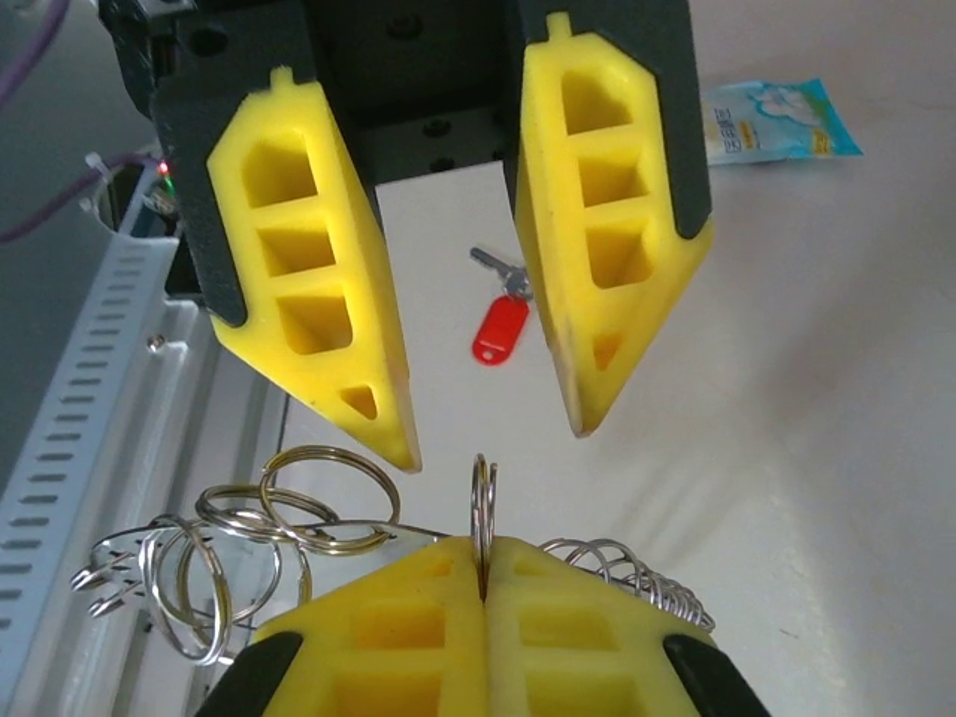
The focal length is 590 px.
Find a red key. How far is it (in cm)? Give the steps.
Location: (502, 324)
Edge pixels: (483, 321), (517, 339)
Apparent size = √((517 − 483)² + (339 − 321)²) = 38 px
Actual size ≈ 2.2 cm
Depth = focal length × actual size ÷ apparent size = 590 × 2.2 ÷ 38 = 34.2 cm
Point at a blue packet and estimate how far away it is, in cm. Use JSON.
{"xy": [755, 120], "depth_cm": 40.0}
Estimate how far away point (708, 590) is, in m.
0.25
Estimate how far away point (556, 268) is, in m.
0.10
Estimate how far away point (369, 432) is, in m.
0.09
